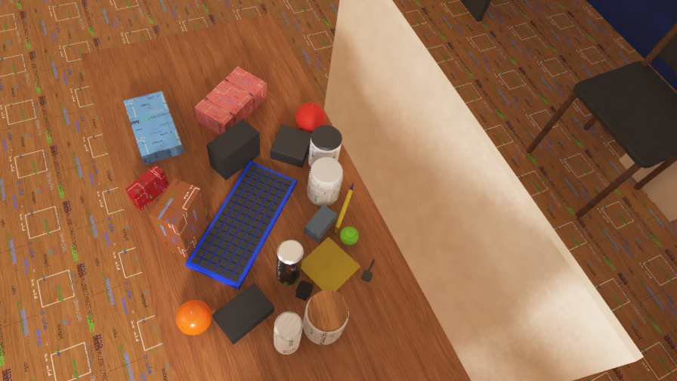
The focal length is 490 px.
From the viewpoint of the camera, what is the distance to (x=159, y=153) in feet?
3.831

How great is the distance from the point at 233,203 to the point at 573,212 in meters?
1.723

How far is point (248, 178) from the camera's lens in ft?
3.864

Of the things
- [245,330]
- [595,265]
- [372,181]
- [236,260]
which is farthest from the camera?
[595,265]

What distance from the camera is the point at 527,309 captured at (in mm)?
1168

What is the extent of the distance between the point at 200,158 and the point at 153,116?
0.506 ft

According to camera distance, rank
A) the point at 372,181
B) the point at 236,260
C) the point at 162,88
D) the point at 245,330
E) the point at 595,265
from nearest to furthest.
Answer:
the point at 245,330 < the point at 236,260 < the point at 162,88 < the point at 372,181 < the point at 595,265

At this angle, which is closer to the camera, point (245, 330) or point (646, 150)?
point (245, 330)

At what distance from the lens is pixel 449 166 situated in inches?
50.80

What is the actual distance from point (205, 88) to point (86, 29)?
1532mm

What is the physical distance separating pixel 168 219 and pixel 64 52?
6.130ft

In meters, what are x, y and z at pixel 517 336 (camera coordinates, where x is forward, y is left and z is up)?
(1.243, -0.456, -0.370)

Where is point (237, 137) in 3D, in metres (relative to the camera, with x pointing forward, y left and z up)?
(1.142, 0.236, 0.124)

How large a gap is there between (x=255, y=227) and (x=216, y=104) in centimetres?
33.9

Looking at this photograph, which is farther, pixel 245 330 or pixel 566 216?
pixel 566 216

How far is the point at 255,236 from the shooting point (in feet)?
3.639

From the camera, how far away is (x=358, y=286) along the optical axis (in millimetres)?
1093

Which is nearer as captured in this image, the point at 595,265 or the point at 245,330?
the point at 245,330

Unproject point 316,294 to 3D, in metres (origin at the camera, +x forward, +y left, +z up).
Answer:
(0.955, 0.042, -0.203)

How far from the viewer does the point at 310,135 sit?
1237mm

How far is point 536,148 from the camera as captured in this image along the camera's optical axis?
2.405 meters

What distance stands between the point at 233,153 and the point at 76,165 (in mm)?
1272

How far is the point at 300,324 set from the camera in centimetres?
90.3
